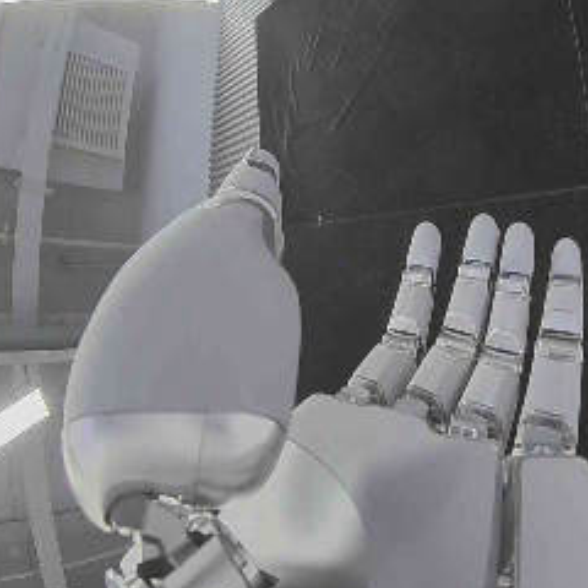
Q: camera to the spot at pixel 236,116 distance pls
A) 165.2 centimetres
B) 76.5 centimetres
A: A)
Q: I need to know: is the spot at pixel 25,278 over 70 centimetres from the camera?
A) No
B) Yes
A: B)
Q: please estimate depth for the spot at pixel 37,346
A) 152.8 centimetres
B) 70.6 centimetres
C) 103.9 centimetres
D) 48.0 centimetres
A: A)
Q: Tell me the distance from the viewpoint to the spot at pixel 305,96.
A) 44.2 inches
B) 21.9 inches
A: A)
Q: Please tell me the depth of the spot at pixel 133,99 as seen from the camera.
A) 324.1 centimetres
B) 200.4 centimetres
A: B)
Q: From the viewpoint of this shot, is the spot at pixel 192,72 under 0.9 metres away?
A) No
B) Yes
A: A)
